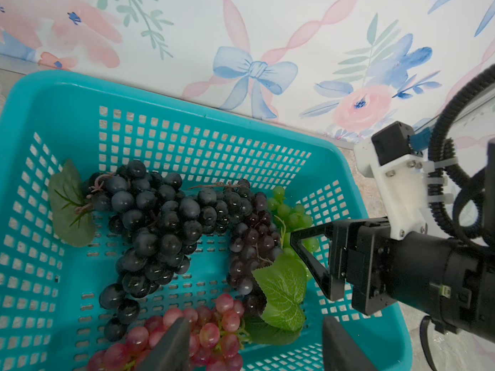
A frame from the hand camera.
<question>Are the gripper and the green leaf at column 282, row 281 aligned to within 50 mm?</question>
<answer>nope</answer>
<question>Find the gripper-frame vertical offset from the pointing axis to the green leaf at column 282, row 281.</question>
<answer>down 10.6 cm</answer>
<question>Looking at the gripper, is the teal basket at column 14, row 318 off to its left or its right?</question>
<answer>left</answer>
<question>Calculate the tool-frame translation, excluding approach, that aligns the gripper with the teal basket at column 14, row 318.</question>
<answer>left 15.2 cm, down 4.6 cm</answer>
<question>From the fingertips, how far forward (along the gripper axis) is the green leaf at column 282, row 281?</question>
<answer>approx. 12.3 cm</answer>
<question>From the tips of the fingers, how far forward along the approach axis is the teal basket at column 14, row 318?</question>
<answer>approx. 3.7 cm</answer>
